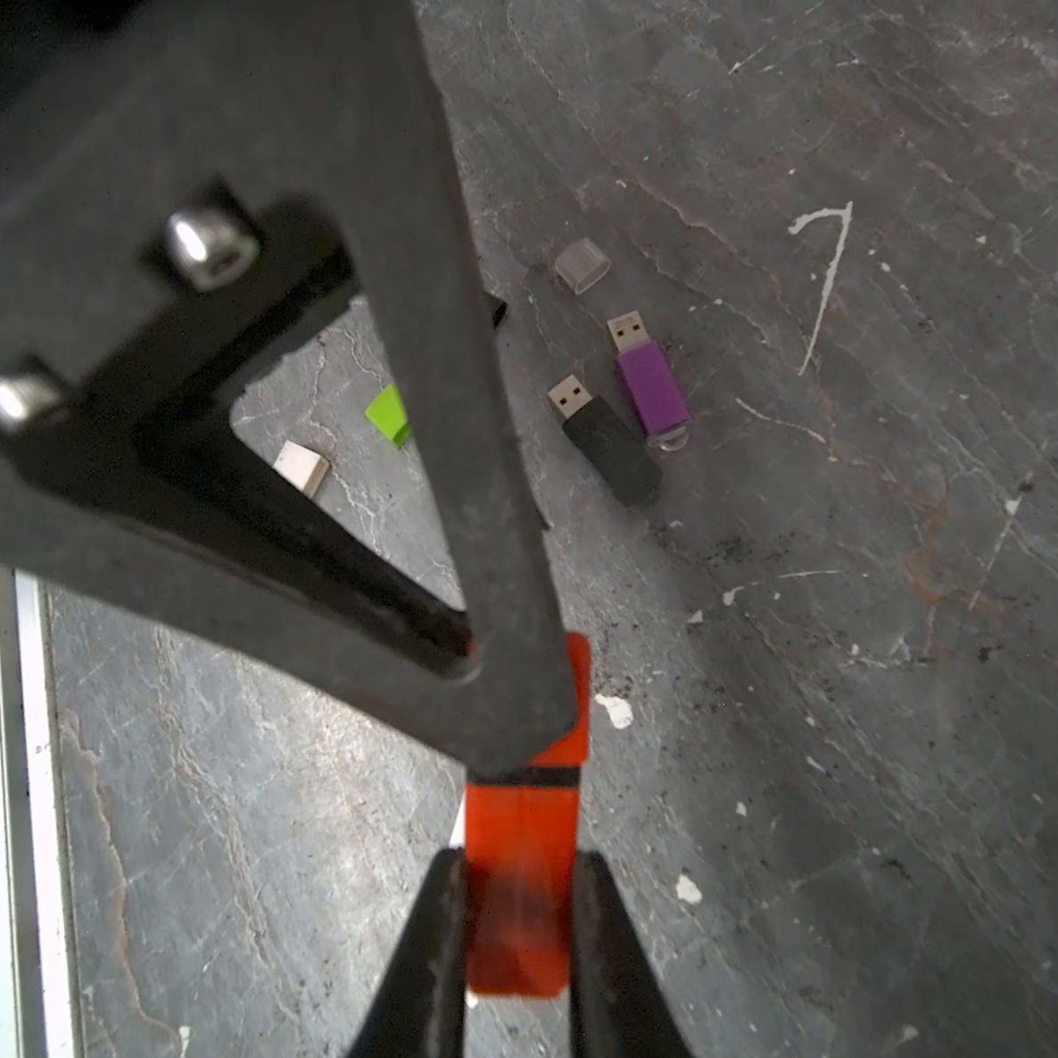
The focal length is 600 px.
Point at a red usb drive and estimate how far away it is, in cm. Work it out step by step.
Position in the image: (522, 928)
Edge pixels: (463, 809), (578, 819)
Apparent size = √((578 − 463)² + (819 − 809)²) = 115 px
Actual size ≈ 1.7 cm
Distance from the camera = focal length × actual size ÷ apparent size = 600 × 1.7 ÷ 115 = 8.9 cm
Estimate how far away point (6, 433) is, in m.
0.055
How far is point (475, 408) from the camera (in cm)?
6.0
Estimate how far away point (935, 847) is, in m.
0.177
